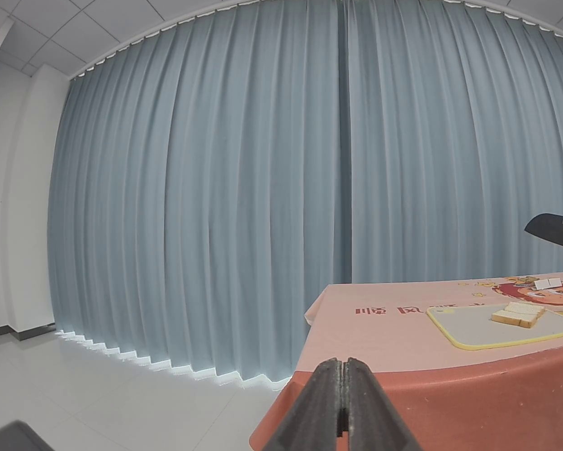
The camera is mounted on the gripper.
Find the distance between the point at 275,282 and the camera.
Roughly 1.35 metres from the viewpoint.
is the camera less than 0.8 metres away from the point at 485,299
Yes.
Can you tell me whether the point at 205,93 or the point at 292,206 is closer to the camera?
The point at 292,206 is in front.
